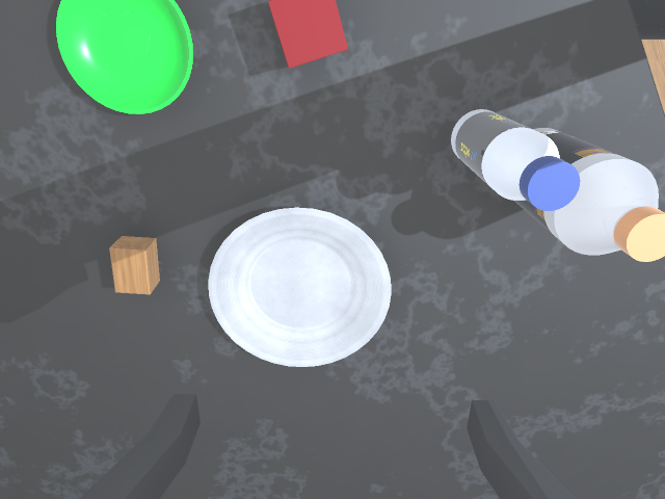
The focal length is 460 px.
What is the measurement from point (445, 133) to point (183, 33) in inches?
8.91

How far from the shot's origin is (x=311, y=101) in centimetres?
38.6

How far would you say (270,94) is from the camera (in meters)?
0.383

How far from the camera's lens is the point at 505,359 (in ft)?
1.641

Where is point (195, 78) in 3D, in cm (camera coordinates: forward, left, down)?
(37.7, 11.2, -14.1)

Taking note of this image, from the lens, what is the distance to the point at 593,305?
47.2 centimetres

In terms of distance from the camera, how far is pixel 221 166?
408 mm

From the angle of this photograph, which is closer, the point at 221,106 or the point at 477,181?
the point at 221,106

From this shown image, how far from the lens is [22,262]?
44.6cm

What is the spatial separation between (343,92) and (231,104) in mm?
95

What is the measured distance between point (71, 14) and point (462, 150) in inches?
12.45

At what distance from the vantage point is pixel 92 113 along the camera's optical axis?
388mm

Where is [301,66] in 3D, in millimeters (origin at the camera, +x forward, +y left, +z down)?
(374, 25, -150)

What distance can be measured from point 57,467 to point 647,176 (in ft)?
2.227

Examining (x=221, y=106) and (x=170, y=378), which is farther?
(x=170, y=378)

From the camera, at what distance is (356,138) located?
1.310 feet

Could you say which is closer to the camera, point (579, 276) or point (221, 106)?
point (221, 106)
